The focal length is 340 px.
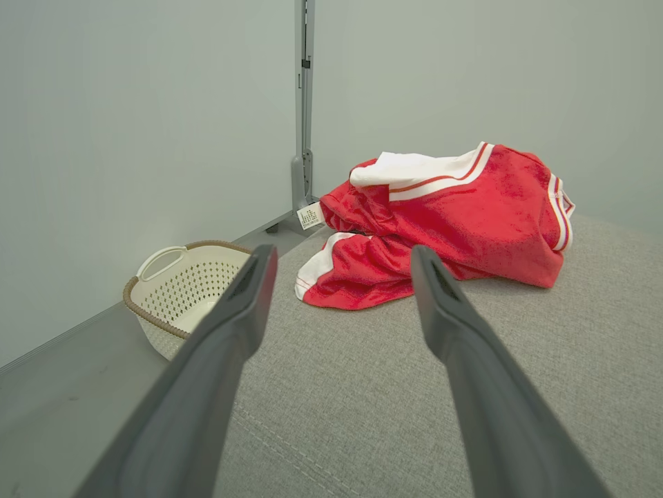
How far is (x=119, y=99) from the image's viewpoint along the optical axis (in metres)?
0.545

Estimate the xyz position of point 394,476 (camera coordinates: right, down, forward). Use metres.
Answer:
(0.037, 0.136, 0.203)

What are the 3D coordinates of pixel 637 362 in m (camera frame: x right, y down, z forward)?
(0.230, 0.086, 0.247)

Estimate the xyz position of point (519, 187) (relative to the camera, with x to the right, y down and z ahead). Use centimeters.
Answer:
(17.4, -5.8, 30.8)

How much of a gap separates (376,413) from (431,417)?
36mm

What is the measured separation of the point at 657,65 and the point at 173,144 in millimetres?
905

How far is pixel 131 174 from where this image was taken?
1.982ft

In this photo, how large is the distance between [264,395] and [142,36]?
0.607m

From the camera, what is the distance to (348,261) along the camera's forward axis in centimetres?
29.5

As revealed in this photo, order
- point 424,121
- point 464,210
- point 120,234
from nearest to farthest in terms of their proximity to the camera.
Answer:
point 464,210 < point 120,234 < point 424,121

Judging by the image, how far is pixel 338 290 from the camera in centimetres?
30.2

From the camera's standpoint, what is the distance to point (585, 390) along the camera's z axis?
23.1 cm

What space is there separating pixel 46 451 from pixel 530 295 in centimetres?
70.2

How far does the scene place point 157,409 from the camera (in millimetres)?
59

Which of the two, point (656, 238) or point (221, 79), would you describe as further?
point (221, 79)

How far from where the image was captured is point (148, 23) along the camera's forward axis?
54.1 centimetres

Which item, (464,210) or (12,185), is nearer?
(464,210)

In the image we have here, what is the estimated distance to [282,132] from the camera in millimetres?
894

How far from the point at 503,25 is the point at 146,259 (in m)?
0.877

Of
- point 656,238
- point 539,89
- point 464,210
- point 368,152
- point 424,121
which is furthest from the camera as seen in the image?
point 368,152

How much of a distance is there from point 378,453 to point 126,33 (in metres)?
0.668

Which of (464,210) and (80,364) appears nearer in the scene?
(464,210)

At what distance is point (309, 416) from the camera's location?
231 millimetres
